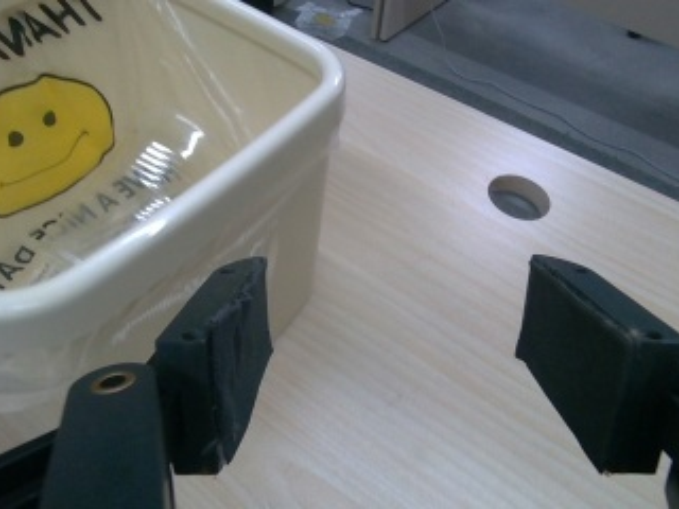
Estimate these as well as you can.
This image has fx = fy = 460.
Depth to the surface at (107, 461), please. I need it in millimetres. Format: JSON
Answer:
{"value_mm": 51}
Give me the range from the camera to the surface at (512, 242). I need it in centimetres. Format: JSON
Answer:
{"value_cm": 32.6}
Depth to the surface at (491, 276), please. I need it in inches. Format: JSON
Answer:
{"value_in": 12.1}
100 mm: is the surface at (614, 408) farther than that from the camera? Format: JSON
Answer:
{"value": false}
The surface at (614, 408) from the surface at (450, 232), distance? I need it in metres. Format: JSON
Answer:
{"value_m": 0.264}
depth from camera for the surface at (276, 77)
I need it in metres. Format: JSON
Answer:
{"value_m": 0.206}
